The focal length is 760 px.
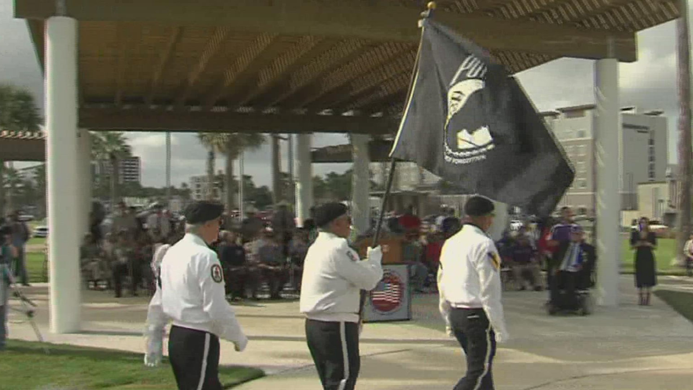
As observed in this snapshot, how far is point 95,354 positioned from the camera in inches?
338

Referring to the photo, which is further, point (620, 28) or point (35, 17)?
point (620, 28)

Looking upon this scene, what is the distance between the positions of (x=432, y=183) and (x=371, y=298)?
14.7 m

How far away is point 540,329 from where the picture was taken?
1071 cm

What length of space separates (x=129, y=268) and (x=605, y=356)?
9273mm

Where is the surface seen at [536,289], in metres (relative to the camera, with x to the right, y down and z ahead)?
(3.87, 1.92, 15.55)

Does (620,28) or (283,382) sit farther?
(620,28)

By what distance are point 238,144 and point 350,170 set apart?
1503 cm

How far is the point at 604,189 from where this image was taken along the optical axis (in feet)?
41.9

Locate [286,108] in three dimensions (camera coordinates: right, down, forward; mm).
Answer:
(-1625, -2328, 20641)

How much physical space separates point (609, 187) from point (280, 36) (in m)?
6.11

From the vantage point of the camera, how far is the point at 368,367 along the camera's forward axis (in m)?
8.25

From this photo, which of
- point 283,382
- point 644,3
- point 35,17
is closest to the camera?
point 283,382

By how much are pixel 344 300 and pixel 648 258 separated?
10005mm

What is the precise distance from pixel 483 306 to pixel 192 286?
1917 millimetres

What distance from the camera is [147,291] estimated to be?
14969 mm

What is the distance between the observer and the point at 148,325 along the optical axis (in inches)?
193

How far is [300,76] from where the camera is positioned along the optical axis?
16703 mm

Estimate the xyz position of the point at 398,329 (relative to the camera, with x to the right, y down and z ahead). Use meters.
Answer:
(0.73, 1.87, 10.64)

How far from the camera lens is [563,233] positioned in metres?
13.0

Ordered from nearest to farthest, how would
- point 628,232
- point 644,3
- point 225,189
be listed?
point 644,3 → point 225,189 → point 628,232

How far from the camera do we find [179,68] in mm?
15852

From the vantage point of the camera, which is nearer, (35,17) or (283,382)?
(283,382)
